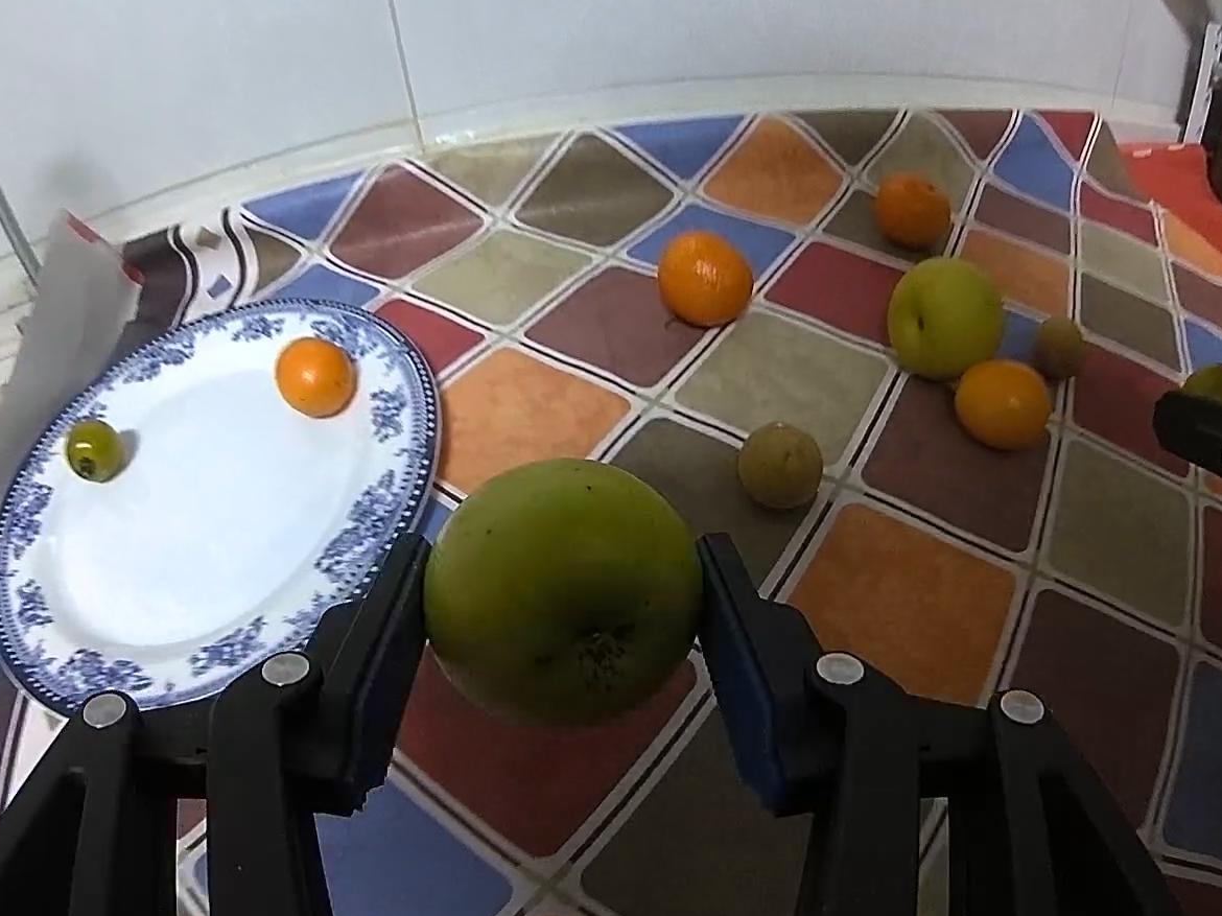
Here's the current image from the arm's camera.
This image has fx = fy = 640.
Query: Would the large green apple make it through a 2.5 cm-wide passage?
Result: no
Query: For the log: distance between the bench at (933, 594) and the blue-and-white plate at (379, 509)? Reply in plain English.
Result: The actual distance between the bench and the blue-and-white plate is close to 18.1 cm.
